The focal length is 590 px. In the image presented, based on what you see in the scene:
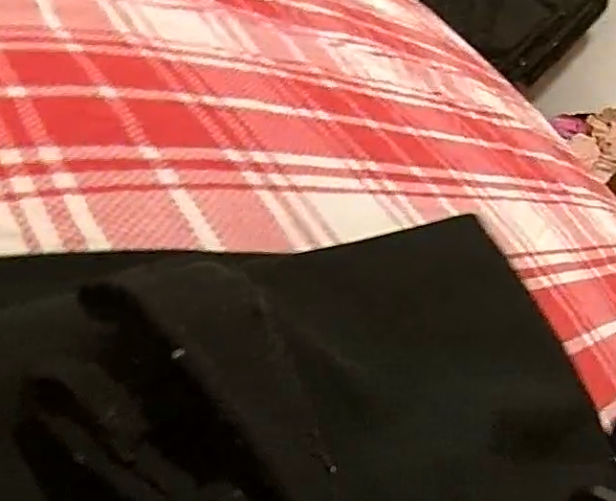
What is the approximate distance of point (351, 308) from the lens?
178 millimetres

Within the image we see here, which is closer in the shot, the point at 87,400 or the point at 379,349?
the point at 87,400

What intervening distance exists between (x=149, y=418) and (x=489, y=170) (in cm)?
35.1

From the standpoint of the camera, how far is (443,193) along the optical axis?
1.088 ft

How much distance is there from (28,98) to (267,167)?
0.339 feet

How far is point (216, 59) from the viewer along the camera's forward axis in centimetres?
30.5

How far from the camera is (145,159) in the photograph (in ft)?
0.689

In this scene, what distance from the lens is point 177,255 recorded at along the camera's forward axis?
177 millimetres

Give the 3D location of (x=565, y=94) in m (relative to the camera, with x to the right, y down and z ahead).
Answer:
(0.927, -0.610, 1.962)

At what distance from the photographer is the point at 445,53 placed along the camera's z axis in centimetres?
59.6

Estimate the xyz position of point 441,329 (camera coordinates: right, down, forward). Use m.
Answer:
(0.044, 0.025, 0.187)

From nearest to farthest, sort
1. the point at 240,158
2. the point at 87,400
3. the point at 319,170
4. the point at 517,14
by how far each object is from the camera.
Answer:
1. the point at 87,400
2. the point at 240,158
3. the point at 319,170
4. the point at 517,14

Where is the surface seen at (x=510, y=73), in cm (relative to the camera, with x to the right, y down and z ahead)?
(69.9, -65.1, 193.1)

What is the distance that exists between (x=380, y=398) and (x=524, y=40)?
2.022 m

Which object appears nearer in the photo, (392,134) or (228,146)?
(228,146)

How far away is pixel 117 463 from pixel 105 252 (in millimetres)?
79

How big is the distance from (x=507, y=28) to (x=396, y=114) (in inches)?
71.31

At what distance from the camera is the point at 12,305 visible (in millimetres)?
132

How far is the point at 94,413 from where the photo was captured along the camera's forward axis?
9.8cm

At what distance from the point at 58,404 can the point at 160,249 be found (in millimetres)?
78

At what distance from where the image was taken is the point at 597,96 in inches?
73.95

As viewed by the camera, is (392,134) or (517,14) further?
(517,14)

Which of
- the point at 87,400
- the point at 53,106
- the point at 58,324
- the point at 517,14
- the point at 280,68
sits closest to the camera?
the point at 87,400
